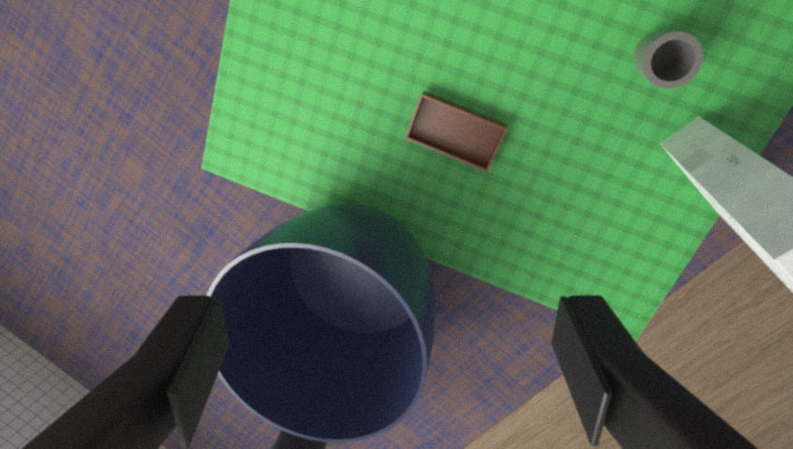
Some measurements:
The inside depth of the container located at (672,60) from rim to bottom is 1.4 inches.
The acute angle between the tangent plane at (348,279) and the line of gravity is 90°.
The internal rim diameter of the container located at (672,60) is 0.9 inches.
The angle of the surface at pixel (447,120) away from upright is 90°.
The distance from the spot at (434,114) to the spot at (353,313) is 7.4 inches.
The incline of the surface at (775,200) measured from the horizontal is 90°.
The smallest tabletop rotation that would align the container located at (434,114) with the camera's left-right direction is 20°.
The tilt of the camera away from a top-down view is 26°.
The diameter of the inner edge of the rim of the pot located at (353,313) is 5.9 inches.
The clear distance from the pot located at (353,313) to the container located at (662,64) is 7.2 inches.
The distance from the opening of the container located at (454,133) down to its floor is 0.5 inches.
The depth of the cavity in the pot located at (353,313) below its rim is 4.3 inches.
